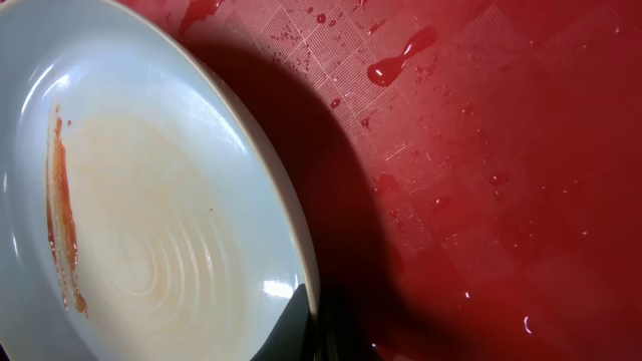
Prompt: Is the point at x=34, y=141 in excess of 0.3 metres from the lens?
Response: No.

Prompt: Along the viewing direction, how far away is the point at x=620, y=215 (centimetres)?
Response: Maybe 6.1 centimetres.

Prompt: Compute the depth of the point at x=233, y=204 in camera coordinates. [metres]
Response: The point at x=233, y=204 sits about 0.101 metres away.

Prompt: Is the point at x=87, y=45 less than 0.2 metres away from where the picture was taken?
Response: Yes.

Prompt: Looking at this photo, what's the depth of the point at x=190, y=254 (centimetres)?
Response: Maybe 11.4 centimetres.

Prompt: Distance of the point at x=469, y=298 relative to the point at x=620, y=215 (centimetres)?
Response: I get 3.4 centimetres.

